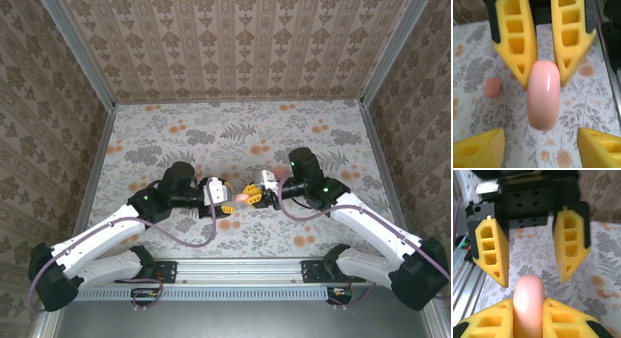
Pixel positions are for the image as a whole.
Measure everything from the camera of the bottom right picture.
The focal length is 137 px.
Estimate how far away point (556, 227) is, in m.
0.125
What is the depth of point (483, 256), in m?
0.120
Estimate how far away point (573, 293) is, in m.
0.364
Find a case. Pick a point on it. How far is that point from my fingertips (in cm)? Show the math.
Where the fingertips would meet: pixel (527, 306), depth ~ 9.3 cm
Case: pixel (528, 296), depth ~ 8.0 cm
Forward = object depth - fingertip depth = 8.0 - 9.3 = -1.3 cm
Right of the fingertips ~ 0.1 cm
Down from the fingertips ~ -1.1 cm
Straight-line distance = sqrt(forward**2 + right**2 + down**2) = sqrt((-1.3)**2 + 0.1**2 + (-1.1)**2) = 1.7 cm
